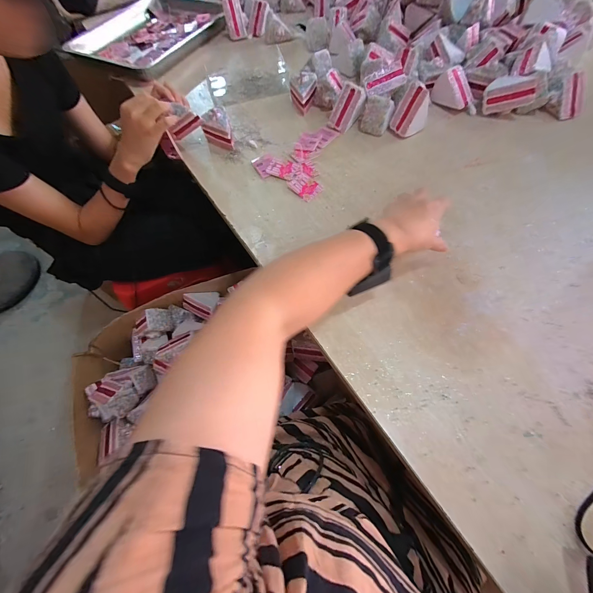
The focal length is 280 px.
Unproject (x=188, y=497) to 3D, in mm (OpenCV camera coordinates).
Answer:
(-47, 87, 119)

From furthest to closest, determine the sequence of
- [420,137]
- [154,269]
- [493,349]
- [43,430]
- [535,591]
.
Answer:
[43,430], [154,269], [420,137], [493,349], [535,591]

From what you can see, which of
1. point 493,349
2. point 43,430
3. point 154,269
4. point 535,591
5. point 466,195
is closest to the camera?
point 535,591

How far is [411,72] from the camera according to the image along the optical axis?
2.087 ft

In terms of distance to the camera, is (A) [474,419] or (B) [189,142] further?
(B) [189,142]

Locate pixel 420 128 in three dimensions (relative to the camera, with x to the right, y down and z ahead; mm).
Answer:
(269, -364, 600)

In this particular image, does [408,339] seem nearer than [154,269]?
Yes

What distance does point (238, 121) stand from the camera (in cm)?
67.9

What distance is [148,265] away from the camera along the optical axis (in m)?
0.723

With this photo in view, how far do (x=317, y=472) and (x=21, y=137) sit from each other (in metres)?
0.764

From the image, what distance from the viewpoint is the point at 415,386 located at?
0.379 meters

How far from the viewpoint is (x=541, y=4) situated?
0.676 m

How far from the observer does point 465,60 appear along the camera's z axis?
665mm

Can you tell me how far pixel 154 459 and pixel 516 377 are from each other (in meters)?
0.440

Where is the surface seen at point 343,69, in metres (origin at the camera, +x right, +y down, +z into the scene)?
(0.124, -0.604, 0.736)

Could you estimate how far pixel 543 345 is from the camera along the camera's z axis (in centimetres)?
39.3

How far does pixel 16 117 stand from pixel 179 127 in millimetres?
277

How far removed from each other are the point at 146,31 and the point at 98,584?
4.395 feet

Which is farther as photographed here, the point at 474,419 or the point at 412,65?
the point at 412,65

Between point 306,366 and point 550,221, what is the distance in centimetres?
53.1

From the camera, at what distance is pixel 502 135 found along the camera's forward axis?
599 millimetres

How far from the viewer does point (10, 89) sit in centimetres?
49.0

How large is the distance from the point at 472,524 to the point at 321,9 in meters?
1.353
